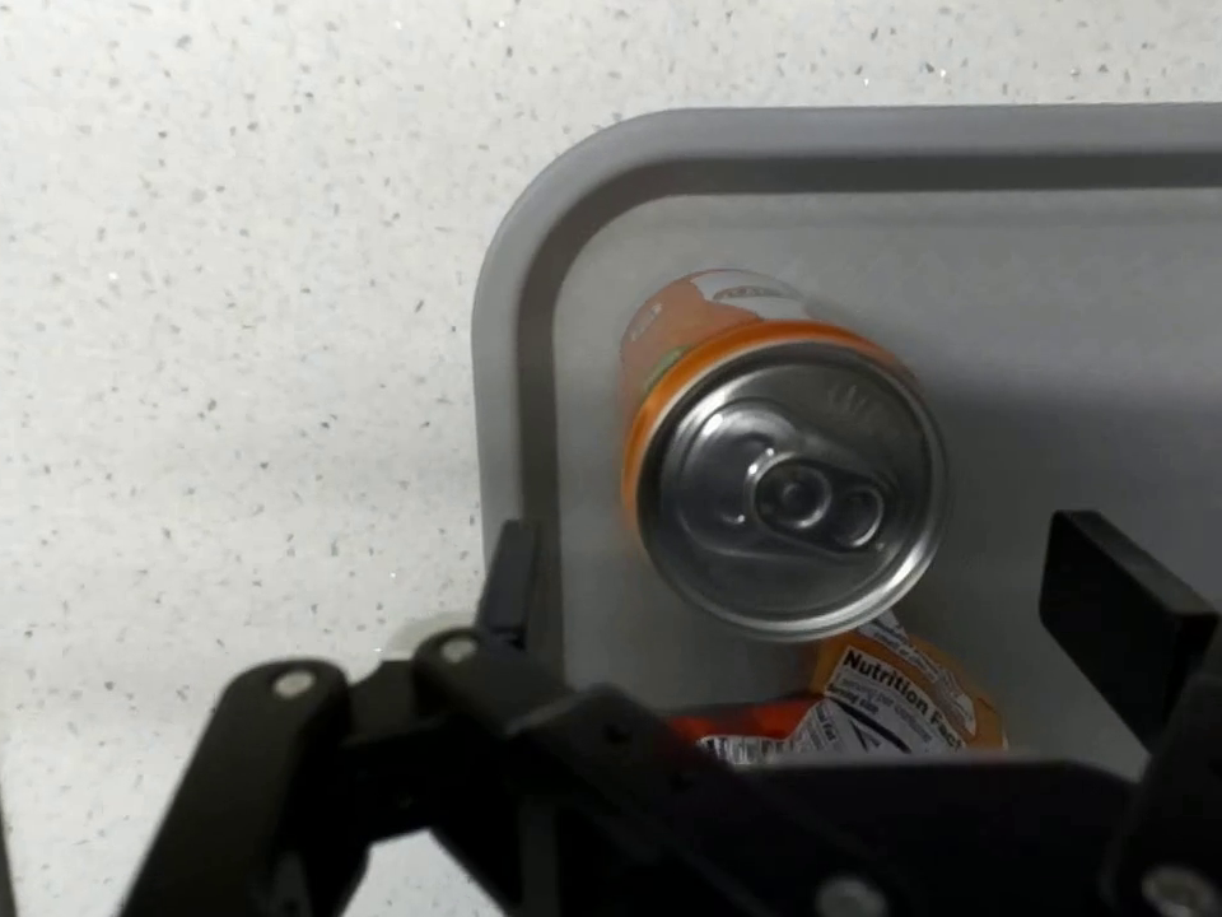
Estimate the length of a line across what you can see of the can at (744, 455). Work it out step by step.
Real size: about 5.4 cm
Edge pixels: (623, 459), (944, 451)
Size in the image = sqrt((944 - 623)^2 + (459 - 451)^2) = 321 px
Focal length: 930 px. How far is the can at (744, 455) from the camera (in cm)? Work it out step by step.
Depth = focal length * real size / size in the image = 930 * 5.4 / 321 = 15.6 cm
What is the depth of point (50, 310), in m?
0.250
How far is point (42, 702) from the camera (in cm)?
28.3
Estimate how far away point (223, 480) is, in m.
0.265
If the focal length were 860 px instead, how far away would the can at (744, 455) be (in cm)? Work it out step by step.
Depth = focal length * real size / size in the image = 860 * 5.4 / 321 = 14.5 cm
